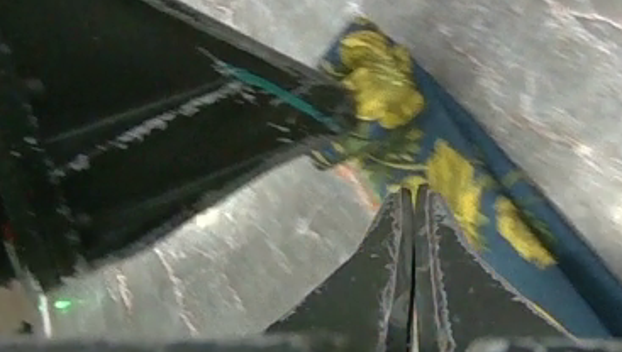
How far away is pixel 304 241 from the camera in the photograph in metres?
0.254

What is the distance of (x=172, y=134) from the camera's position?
170 millimetres

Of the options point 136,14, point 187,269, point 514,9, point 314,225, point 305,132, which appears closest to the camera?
point 136,14

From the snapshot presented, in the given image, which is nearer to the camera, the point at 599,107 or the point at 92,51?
the point at 92,51

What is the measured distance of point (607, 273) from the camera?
18.3 centimetres

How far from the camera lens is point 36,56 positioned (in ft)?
0.493

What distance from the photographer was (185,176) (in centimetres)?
17.5

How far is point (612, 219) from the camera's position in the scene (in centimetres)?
18.9

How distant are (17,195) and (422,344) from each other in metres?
0.090

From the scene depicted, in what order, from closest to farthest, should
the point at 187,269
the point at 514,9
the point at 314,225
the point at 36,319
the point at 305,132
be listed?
the point at 36,319, the point at 305,132, the point at 514,9, the point at 314,225, the point at 187,269

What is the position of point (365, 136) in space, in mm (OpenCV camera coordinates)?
(15, -11, 201)

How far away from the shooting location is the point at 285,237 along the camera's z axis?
0.260 meters

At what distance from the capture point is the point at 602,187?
19.2cm

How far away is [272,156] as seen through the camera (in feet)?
0.609

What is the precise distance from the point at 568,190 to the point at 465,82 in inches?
1.91

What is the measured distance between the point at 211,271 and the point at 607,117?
0.154m

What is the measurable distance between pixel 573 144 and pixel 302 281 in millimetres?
103

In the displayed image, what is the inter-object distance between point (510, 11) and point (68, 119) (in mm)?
131

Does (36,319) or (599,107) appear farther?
(599,107)

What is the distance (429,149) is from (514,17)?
0.049 m

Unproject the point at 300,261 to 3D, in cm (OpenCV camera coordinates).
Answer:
(-0.2, 2.9, 25.4)

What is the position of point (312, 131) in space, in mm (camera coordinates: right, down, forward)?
(1, -12, 190)

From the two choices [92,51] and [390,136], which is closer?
[92,51]
